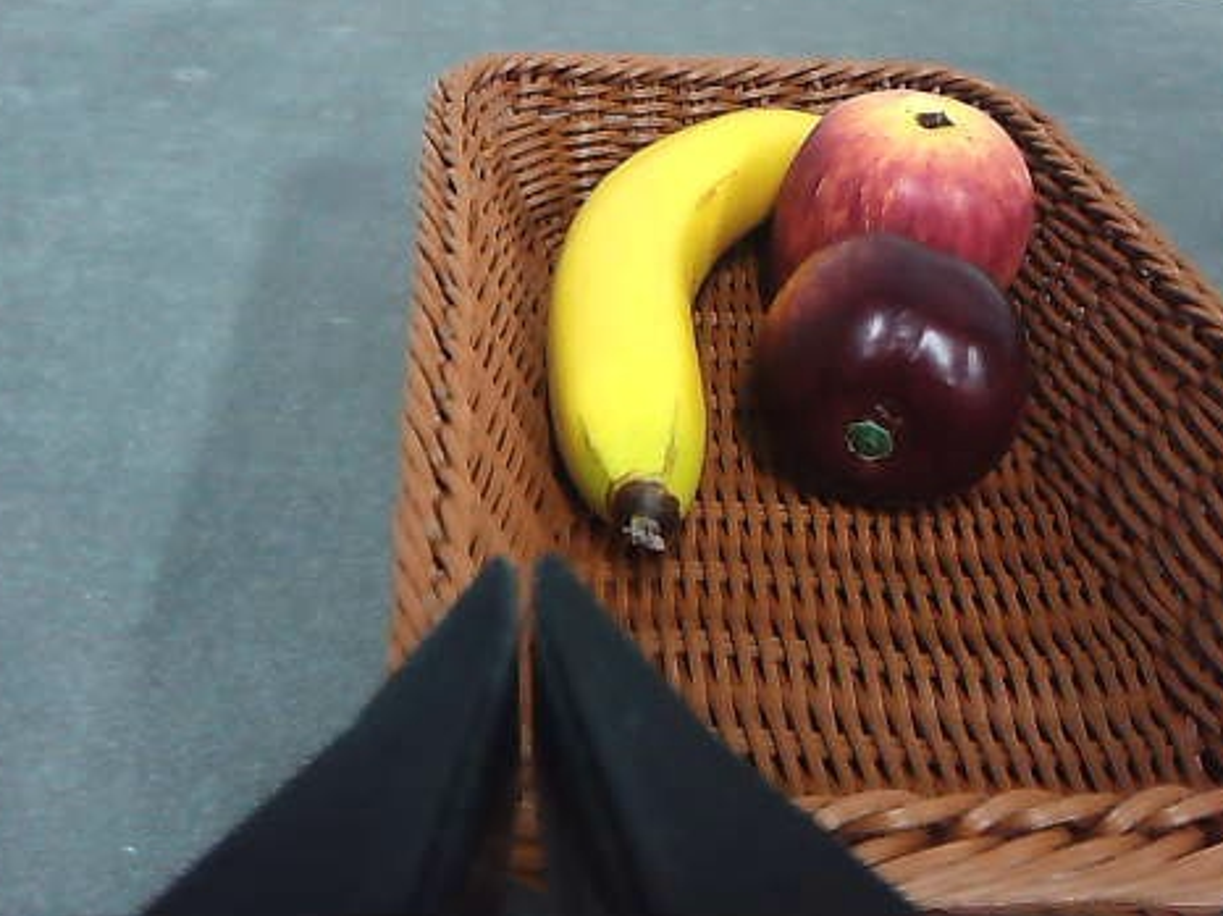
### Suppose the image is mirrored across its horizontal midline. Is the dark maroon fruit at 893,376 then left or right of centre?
Right.

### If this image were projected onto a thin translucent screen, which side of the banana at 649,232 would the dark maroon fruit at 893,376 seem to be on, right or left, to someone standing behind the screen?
Left.

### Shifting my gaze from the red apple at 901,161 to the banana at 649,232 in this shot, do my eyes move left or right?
Left.

